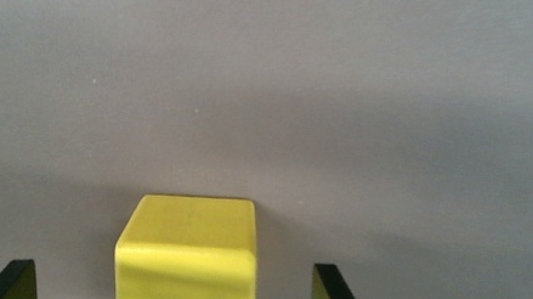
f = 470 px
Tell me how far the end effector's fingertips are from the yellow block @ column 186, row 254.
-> 0.7 centimetres
